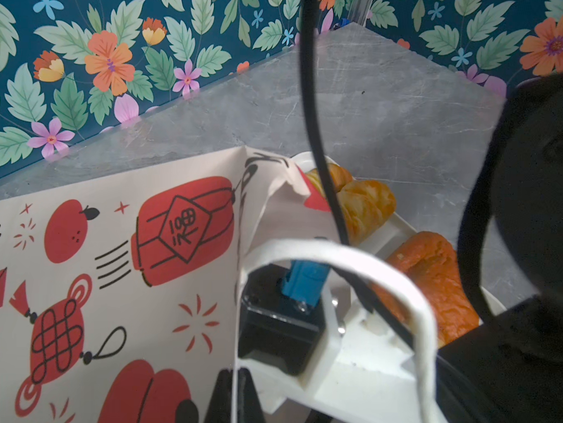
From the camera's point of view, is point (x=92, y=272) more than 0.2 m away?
no
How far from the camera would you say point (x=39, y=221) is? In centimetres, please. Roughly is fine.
17 cm
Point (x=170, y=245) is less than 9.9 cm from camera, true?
no
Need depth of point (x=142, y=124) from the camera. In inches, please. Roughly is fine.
17 in
